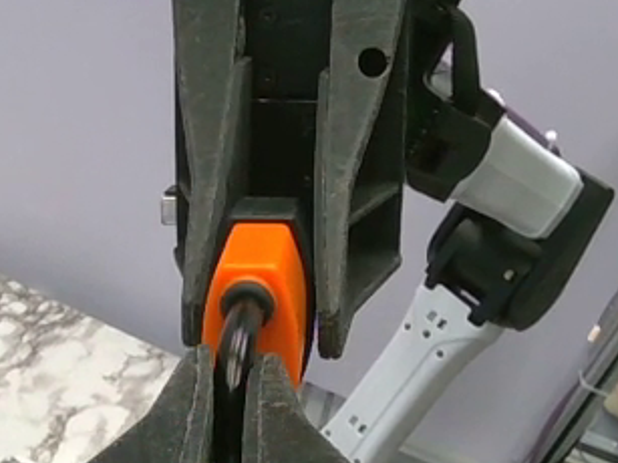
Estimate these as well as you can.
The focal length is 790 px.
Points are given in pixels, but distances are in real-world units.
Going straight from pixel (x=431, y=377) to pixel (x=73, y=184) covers 523 millimeters.
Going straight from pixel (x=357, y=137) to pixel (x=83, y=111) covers 746 millimeters.
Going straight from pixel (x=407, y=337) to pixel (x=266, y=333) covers 473 millimeters.
